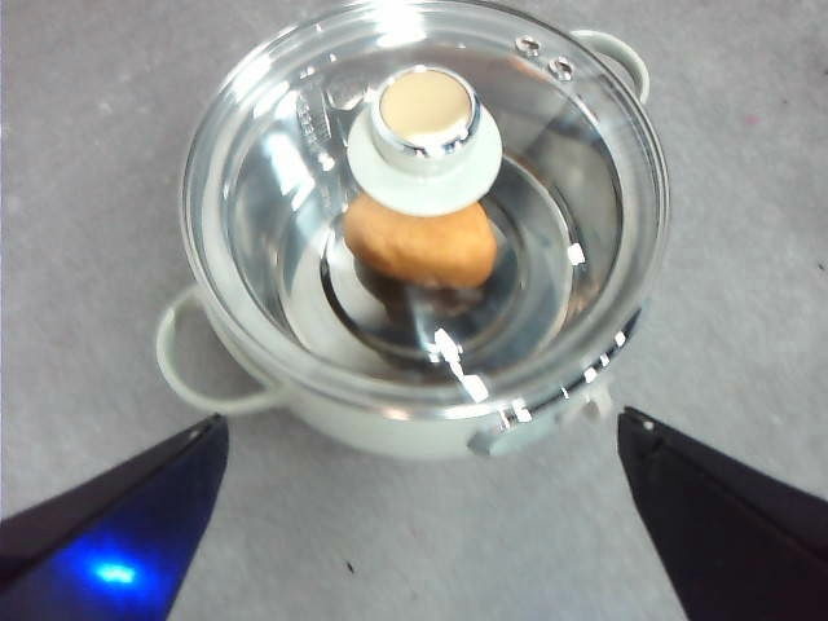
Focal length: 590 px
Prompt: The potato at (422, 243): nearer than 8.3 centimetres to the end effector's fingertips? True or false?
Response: false

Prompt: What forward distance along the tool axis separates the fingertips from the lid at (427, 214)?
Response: ~0.151 metres

